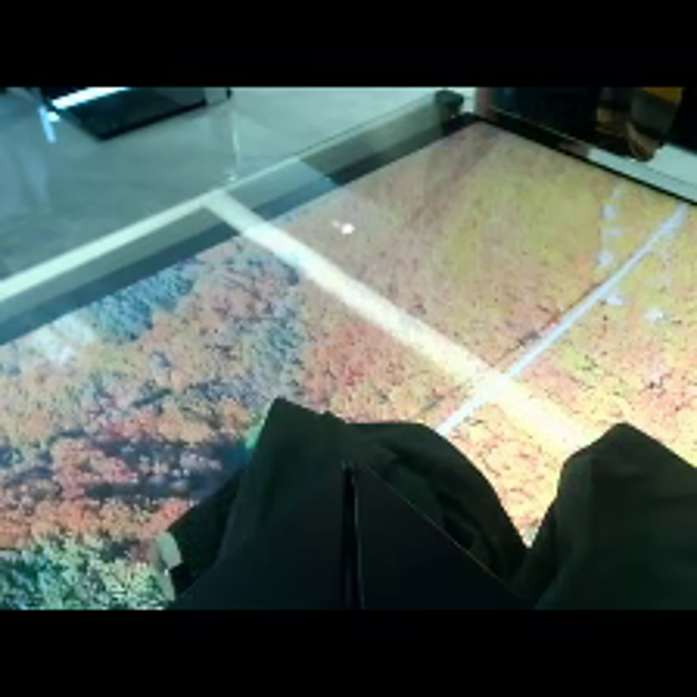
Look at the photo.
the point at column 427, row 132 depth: 110.9 cm.
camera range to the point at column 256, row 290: 85.0 cm.
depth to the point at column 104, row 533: 61.7 cm.
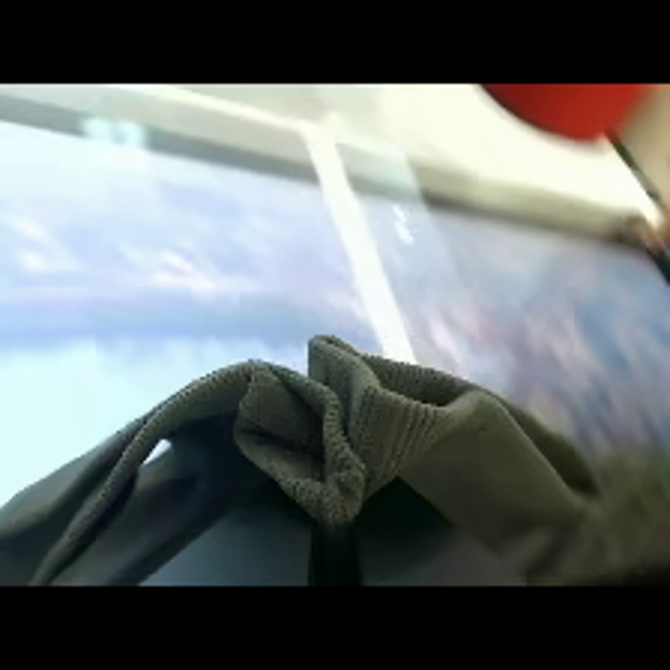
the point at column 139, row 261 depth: 64.5 cm.
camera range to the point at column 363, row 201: 86.2 cm.
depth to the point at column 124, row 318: 59.8 cm.
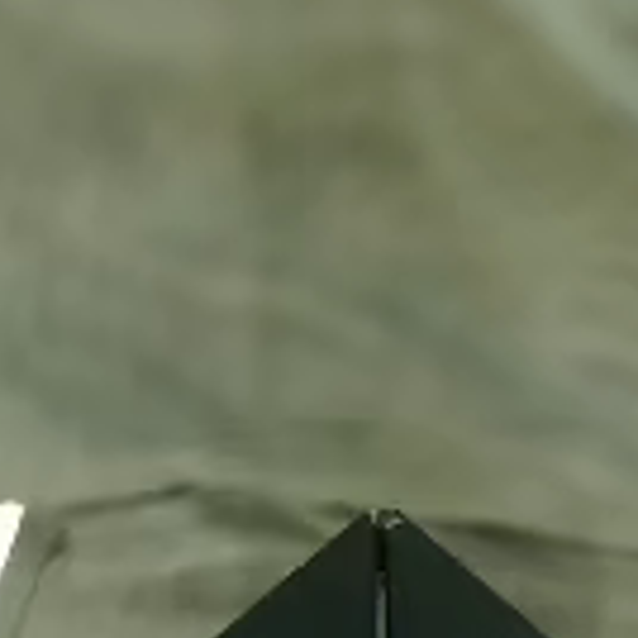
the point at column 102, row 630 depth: 37.3 cm.
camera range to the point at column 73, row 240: 34.8 cm.
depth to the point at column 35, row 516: 36.3 cm.
